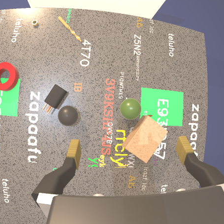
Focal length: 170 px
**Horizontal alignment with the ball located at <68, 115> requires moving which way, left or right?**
Aligning the TCP with the ball located at <68, 115> requires a shift to the left.

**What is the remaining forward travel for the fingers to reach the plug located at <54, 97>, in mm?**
The plug located at <54, 97> lies ahead of the gripper tips, along the gripper axis, by 196 millimetres.

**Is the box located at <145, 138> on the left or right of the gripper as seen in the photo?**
The side of the gripper that the box located at <145, 138> is on is the right.

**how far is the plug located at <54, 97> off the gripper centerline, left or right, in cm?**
The side offset from the fingertips to the plug located at <54, 97> works out to 12 centimetres left.

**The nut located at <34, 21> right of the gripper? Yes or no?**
no

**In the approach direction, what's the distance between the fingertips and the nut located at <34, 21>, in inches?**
Looking down the gripper's axis, the fingertips are behind the nut located at <34, 21> by 12 inches.

